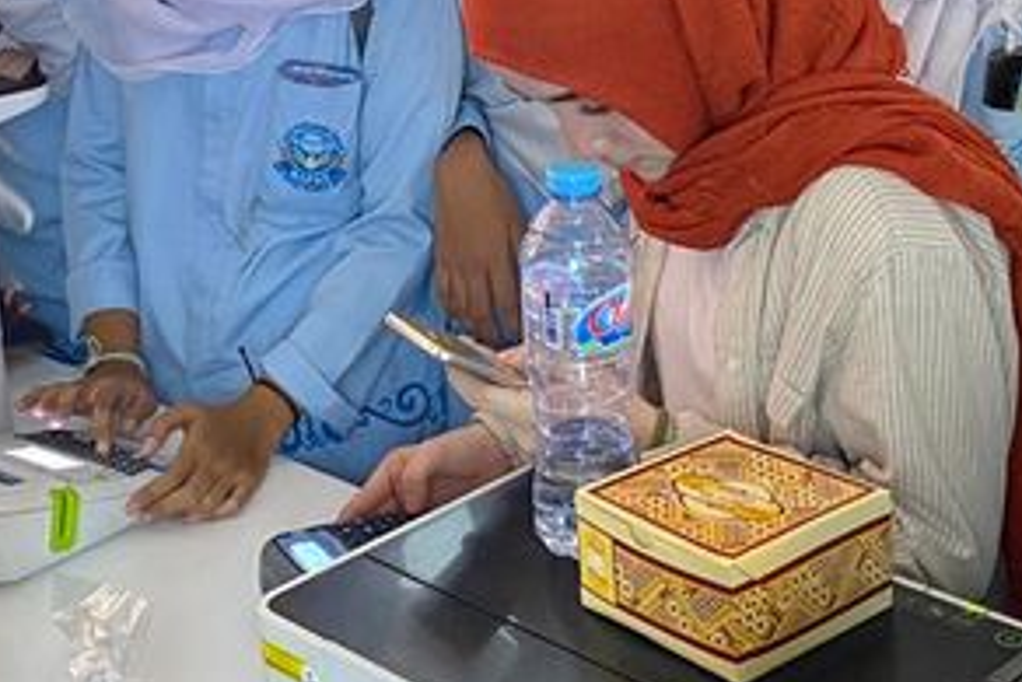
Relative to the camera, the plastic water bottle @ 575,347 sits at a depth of 171 cm.
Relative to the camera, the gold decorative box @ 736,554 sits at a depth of 140 cm.
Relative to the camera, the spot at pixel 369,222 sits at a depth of 221 cm.
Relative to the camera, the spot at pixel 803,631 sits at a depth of 143 cm.
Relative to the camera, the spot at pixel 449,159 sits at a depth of 219 cm.
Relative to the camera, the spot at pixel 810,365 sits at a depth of 163 cm.
